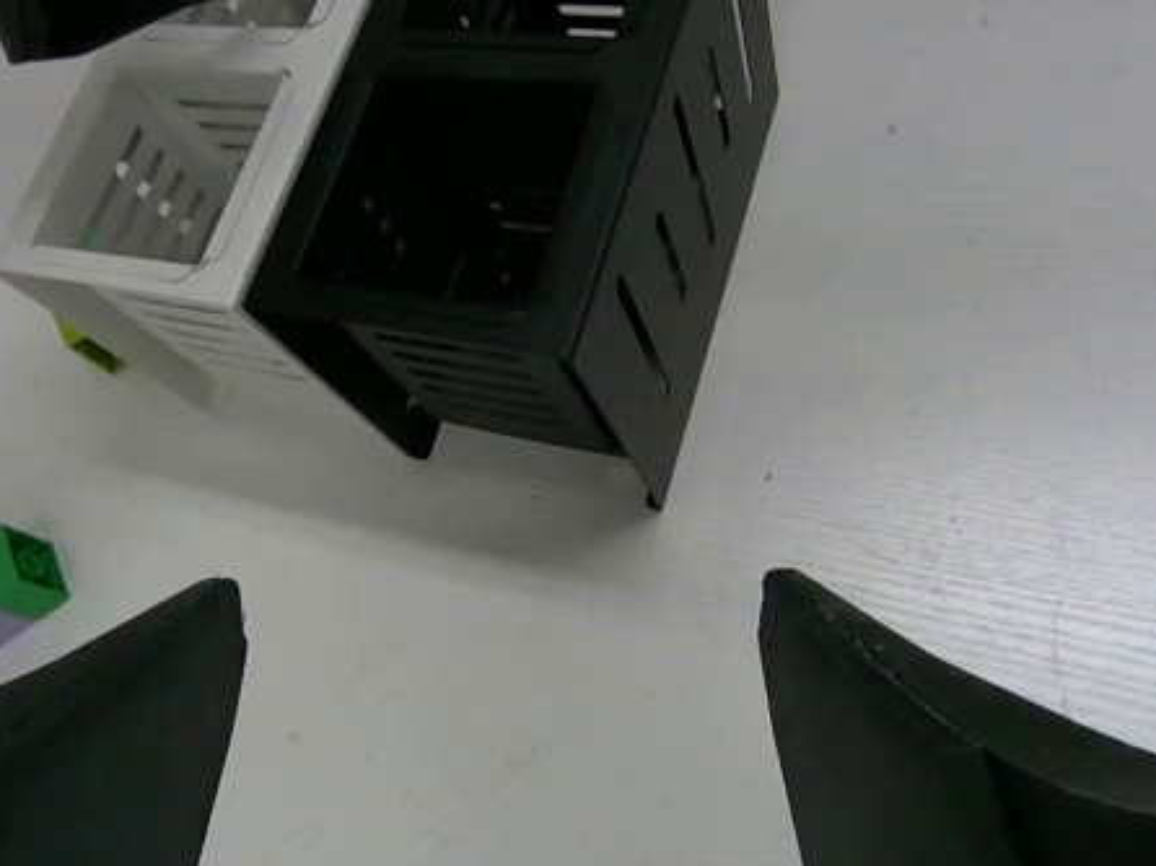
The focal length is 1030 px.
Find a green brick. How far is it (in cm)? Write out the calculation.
Location: (16, 566)
Edges: (4, 528), (29, 617)
Span in the image = √((29 − 4)² + (617 − 528)²) = 92 px
Real span ≈ 4.0 cm
Distance = focal length × real span / span in the image = 1030 × 4.0 / 92 = 44.8 cm
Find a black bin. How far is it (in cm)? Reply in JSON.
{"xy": [506, 237], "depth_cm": 38.9}
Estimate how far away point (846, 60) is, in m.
0.426
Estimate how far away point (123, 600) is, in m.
0.439
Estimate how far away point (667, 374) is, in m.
0.351
